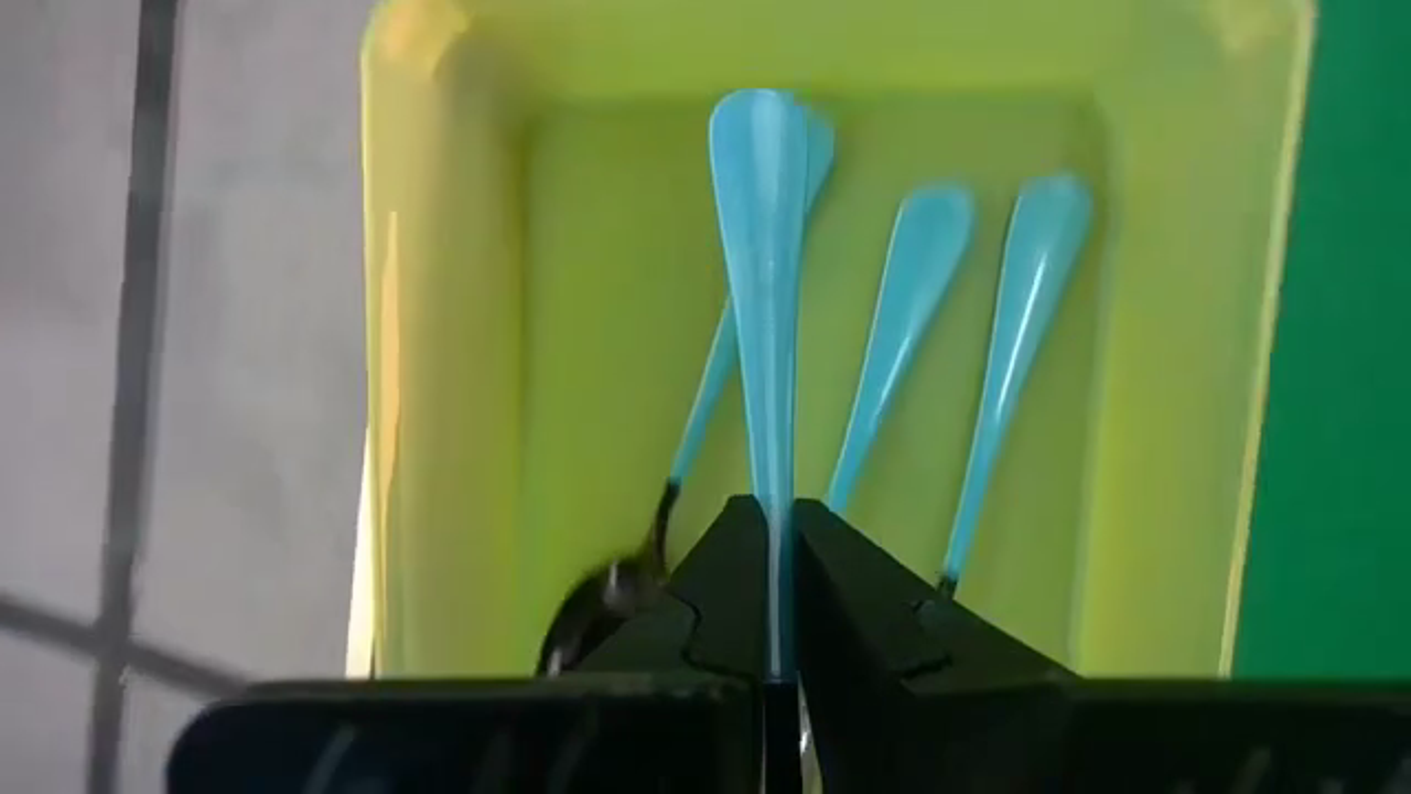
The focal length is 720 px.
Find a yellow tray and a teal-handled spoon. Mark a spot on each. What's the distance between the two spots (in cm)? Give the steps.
Yellow tray: at (545, 272), depth ≈ 21.8 cm
Teal-handled spoon: at (1050, 219), depth ≈ 18.9 cm
Gap across the image ≈ 14.1 cm
Depth gap = 21.8 - 18.9 = 2.9 cm
Total distance = √(gap across the image² + depth gap²) = √(14.1² + 2.9²) = 14.4 cm
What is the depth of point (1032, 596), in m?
0.202
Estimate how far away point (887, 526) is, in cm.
20.7
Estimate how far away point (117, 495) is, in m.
1.282
